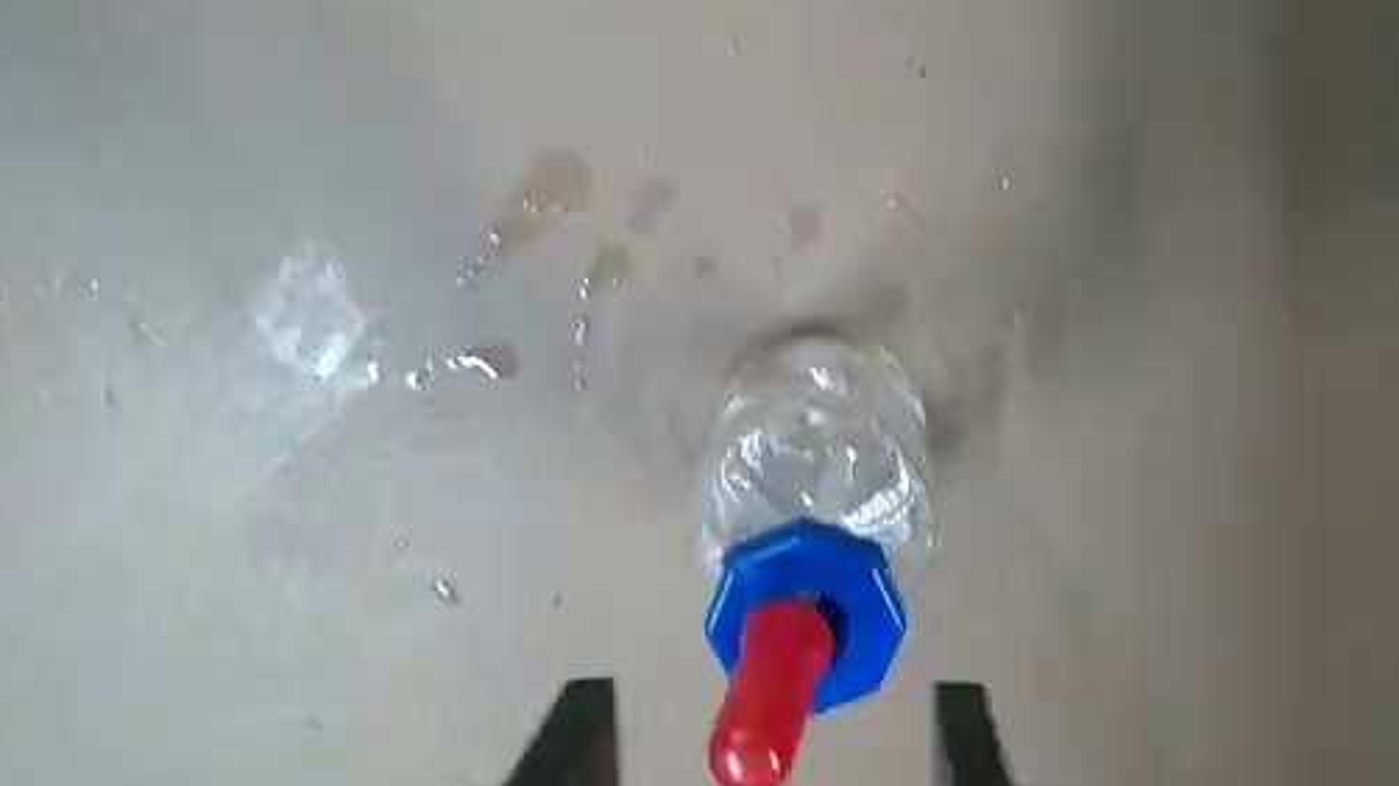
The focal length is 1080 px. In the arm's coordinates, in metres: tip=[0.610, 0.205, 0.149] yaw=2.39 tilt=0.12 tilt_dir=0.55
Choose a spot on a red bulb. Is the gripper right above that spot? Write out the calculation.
Red bulb: at (759, 700)
Where the gripper would land: (786, 691)
Offset right in the image ≈ -0.004 m
Offset up in the image ≈ -0.001 m
Image right, in the arm's axes = (cos(yaw), sin(yaw)) = (cos(2.39), sin(2.39)) = (-0.731, 0.683)
Image up, in the arm's axes = (-sin(yaw), cos(yaw)) = (-0.683, -0.731)
Move = offset right × image right + offset up × image up = -0.004 × (-0.731, 0.683) + (-0.001) × (-0.683, -0.731) = (0.004, -0.002) m
Target = tip + move = (0.610, 0.205) + (0.004, -0.002) = (0.614, 0.203) m
Length of the move = √(0.004² + (-0.002)²) = 0.004 m
Lined up (within 0.02 m)? 0.004 < 0.02, so yes
